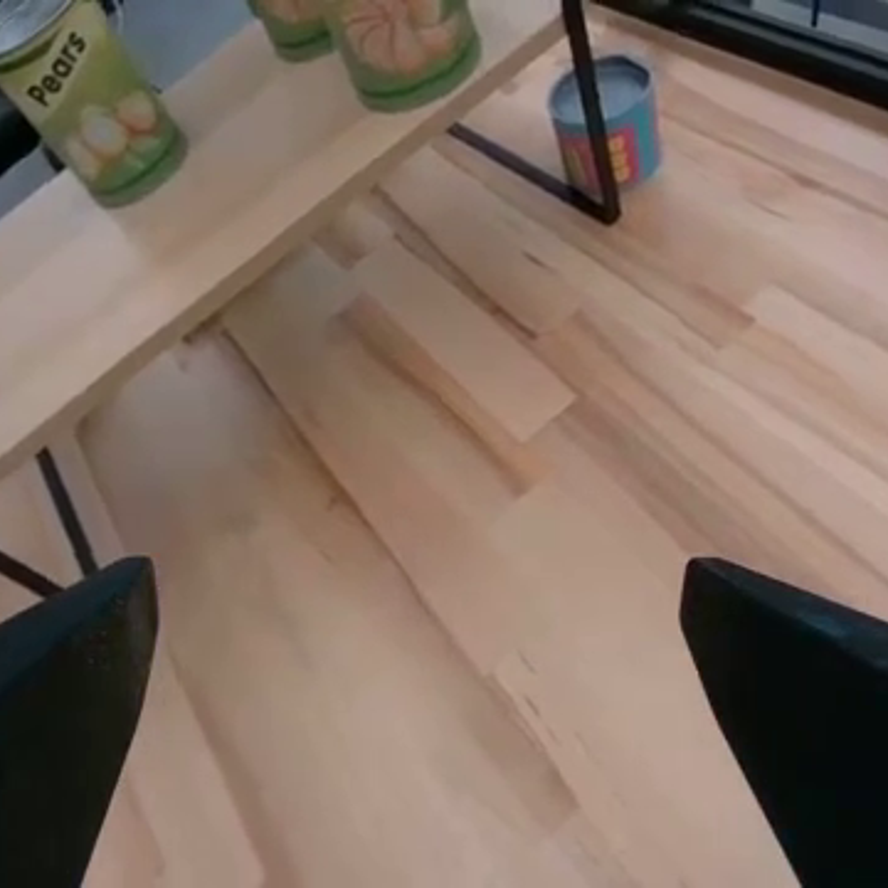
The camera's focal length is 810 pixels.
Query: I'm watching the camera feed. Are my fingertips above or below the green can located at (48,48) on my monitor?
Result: Below
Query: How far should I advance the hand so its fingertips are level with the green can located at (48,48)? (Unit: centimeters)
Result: 32.3 cm
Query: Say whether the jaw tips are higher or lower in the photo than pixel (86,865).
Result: Higher
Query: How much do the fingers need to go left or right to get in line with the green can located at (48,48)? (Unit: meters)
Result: Left: 0.156 m
